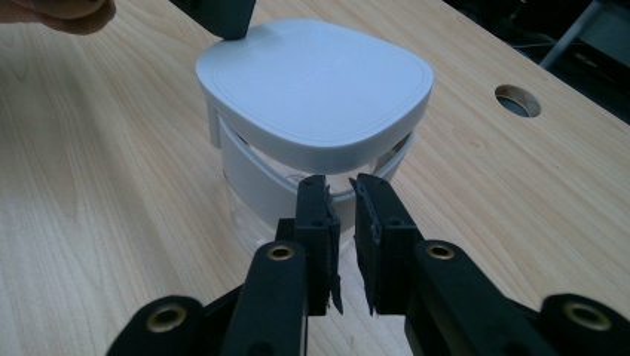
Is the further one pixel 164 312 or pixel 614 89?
pixel 614 89

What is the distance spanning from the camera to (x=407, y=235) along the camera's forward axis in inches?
2.86

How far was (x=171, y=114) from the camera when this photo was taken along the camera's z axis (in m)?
0.259

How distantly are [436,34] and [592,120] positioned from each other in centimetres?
19.2

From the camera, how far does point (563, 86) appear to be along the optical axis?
367 mm

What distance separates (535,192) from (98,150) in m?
0.346

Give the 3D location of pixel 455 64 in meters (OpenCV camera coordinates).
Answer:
(0.158, -0.127, 0.359)

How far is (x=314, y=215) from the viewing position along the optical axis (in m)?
0.074

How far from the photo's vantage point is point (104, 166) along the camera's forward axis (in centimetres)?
22.4

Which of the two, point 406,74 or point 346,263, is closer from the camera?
point 406,74

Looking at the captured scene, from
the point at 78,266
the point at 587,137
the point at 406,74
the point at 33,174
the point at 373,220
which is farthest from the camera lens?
the point at 587,137

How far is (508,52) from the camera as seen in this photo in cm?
39.1

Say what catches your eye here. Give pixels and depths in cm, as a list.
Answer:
- rounded-square white lid [315,89]: 9.4 cm

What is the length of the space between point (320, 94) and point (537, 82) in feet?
1.247

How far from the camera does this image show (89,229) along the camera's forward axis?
0.651 ft

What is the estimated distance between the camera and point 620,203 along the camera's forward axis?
0.277m

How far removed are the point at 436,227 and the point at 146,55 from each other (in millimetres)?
291

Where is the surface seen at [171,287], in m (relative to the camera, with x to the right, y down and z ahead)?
(-0.083, 0.064, 0.187)
